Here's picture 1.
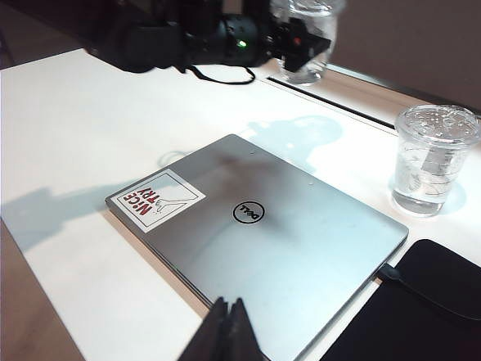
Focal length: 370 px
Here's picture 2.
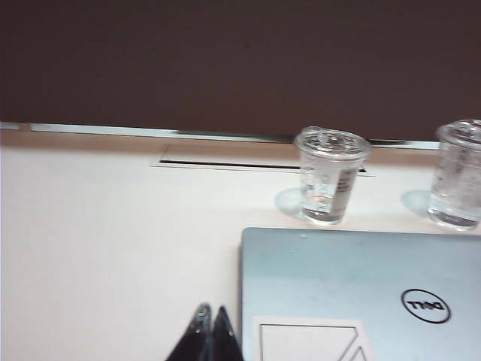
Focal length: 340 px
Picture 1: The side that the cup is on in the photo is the right.
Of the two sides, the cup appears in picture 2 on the right.
